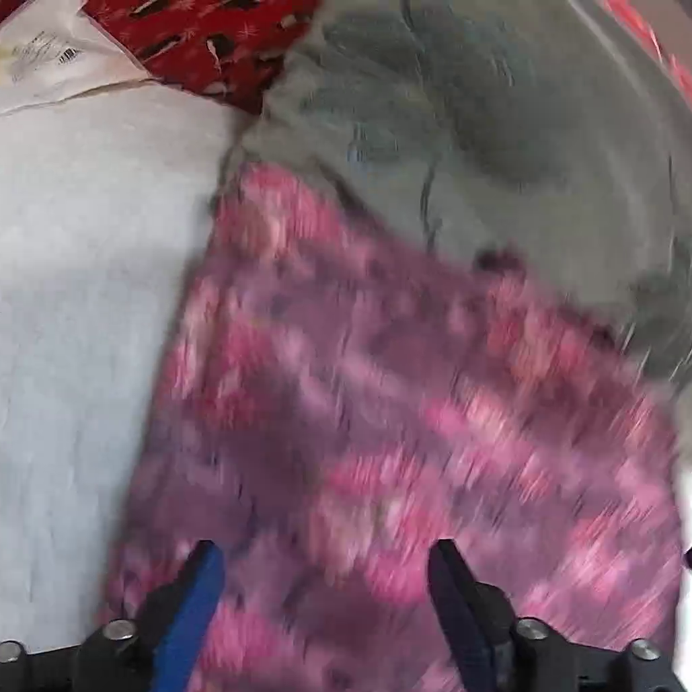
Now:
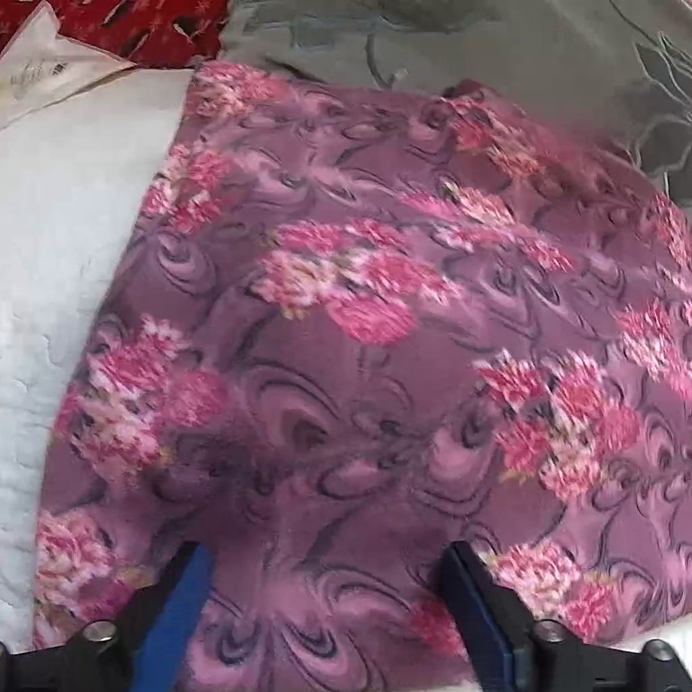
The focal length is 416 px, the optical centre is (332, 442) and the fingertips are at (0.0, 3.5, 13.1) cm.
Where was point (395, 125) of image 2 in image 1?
[433, 310]
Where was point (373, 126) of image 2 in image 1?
[412, 303]
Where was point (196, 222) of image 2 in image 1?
[226, 417]
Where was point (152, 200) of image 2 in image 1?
[174, 373]
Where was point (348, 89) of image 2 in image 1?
[397, 242]
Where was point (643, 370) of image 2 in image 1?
[576, 585]
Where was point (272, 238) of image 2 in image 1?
[317, 481]
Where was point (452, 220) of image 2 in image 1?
[462, 440]
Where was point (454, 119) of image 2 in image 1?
[490, 316]
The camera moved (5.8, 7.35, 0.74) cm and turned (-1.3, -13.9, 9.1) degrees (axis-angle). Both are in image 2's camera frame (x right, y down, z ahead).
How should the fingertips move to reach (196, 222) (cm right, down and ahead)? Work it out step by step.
Same point in image 1: (226, 417)
Lens distortion: too large to triangulate
Depth ≈ 14.5 cm
Right of the camera ≈ -5.5 cm
Down from the camera ≈ -8.9 cm
From the fingertips = (right, down, depth) - fingertips = (-5.5, -8.9, 14.5) - (0.0, 3.5, 13.1) = (-5.5, -12.4, 1.4) cm
If I closed now, would that point be between the fingertips? no
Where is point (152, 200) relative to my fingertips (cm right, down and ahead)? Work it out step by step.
Same point in image 1: (174, 373)
Lens distortion: too large to triangulate
Depth ≈ 14.7 cm
Right of the camera ≈ -7.9 cm
Down from the camera ≈ -10.6 cm
From the fingertips = (right, down, depth) - fingertips = (-7.9, -10.6, 14.7) - (0.0, 3.5, 13.1) = (-7.9, -14.1, 1.6) cm
If I closed now, would that point be between the fingertips? no
